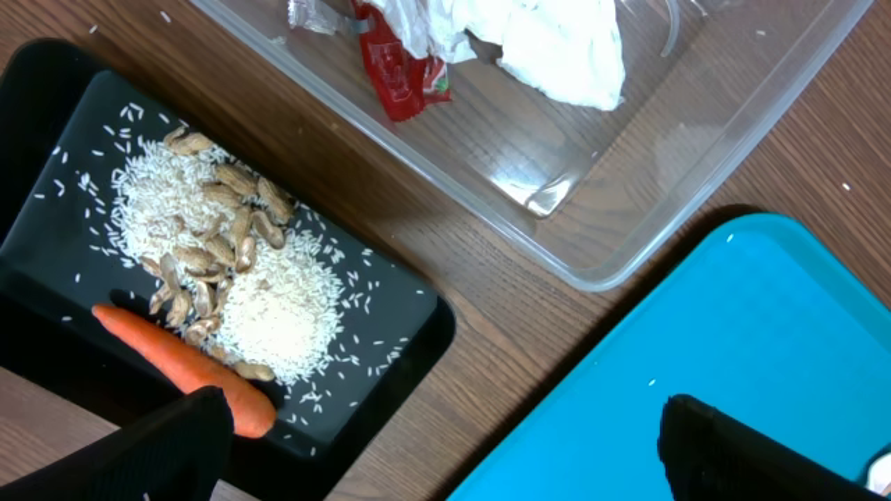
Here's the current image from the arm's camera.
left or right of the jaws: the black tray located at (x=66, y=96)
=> left
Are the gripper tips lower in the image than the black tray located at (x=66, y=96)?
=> yes
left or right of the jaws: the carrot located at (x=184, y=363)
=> left
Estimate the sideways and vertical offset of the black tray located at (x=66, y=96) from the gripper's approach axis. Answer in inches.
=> left by 8.6 inches, up by 1.5 inches
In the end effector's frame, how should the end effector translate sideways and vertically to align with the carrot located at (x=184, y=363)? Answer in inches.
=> left by 6.7 inches, down by 4.8 inches
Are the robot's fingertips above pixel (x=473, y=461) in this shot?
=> yes
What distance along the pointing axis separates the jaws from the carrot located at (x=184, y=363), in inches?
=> 6.2 inches
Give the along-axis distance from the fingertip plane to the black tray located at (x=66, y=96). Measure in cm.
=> 19.8 centimetres
